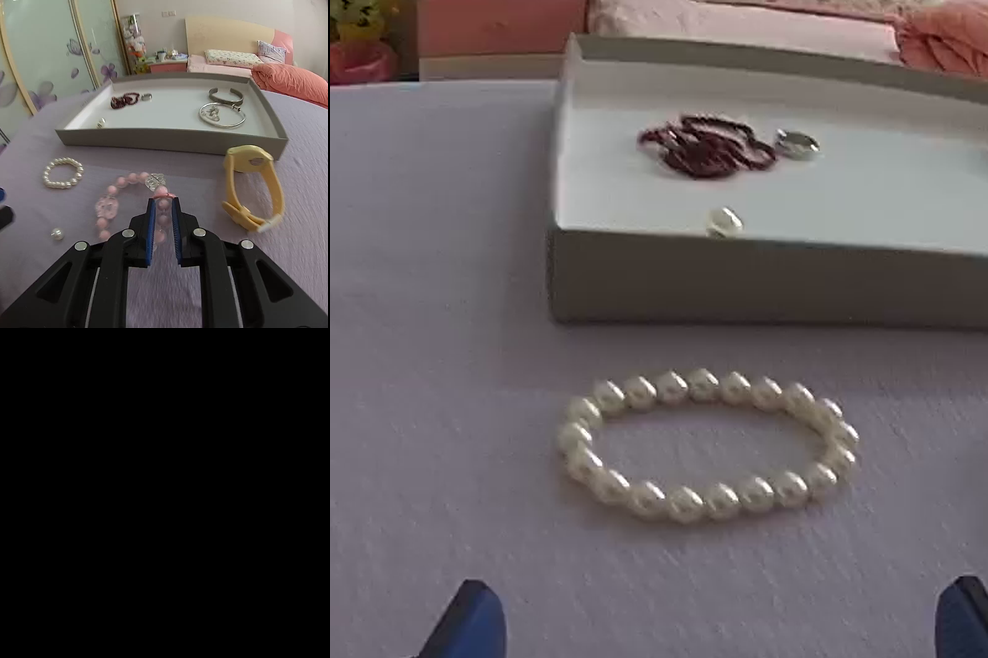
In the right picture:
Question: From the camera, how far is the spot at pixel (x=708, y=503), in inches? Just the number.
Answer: 7.3

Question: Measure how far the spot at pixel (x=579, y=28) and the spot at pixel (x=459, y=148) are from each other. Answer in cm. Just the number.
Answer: 164.0

